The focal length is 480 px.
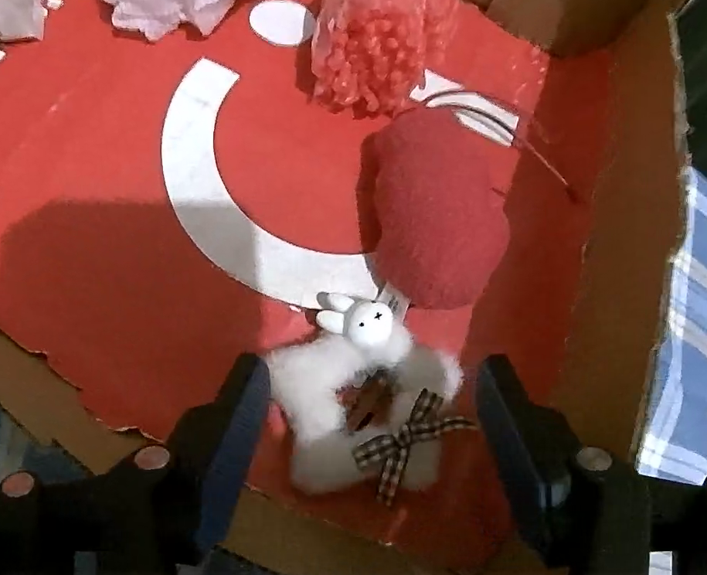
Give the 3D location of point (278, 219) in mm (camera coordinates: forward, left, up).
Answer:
(164, 26, 23)

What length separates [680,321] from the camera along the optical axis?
0.629ft

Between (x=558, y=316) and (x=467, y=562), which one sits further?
(x=558, y=316)

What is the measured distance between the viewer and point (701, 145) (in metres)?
0.634

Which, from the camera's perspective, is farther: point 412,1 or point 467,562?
point 412,1

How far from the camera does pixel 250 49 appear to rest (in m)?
0.185

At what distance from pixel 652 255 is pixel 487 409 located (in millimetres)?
63

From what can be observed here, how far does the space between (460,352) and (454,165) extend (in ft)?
0.208

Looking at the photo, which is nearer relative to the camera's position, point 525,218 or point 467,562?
point 467,562

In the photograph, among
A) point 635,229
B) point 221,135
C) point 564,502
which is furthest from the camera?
point 221,135

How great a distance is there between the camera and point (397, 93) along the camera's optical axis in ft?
0.561

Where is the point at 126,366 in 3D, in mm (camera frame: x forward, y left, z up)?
(137, 71, -26)

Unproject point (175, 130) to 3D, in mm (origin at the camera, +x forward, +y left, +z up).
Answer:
(165, 68, 58)

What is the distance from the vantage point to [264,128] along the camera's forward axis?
0.175 m

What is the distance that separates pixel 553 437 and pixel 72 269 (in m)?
0.150

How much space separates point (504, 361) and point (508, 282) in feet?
0.217

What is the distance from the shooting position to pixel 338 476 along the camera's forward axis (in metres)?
0.132

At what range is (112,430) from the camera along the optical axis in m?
0.116

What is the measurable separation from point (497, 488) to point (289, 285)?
3.68 inches

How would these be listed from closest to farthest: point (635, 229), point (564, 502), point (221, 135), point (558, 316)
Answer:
point (564, 502)
point (635, 229)
point (558, 316)
point (221, 135)

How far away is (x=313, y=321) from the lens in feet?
0.513

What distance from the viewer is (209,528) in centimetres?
7.4
